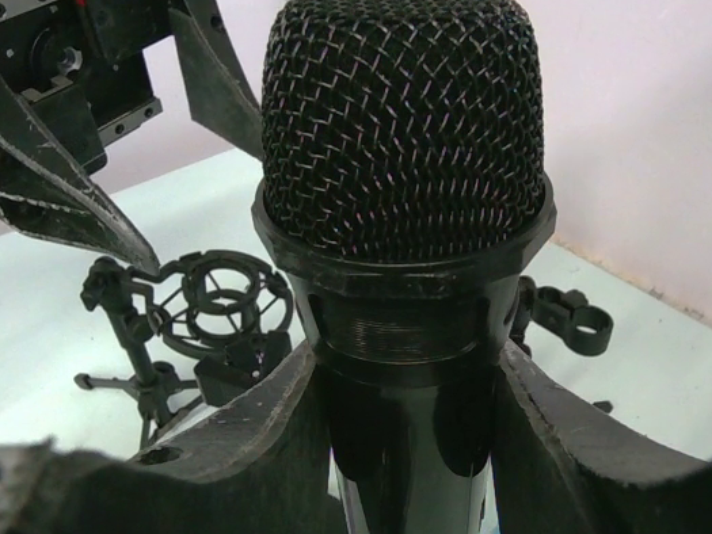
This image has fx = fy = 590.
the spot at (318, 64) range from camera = 8.2 centimeters
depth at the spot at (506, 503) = 10.0 centimeters
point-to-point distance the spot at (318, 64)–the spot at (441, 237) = 3.0 centimeters
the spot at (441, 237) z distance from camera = 8.7 centimeters
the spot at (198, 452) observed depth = 7.6 centimeters
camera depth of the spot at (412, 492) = 11.8 centimeters
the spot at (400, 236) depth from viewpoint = 8.7 centimeters
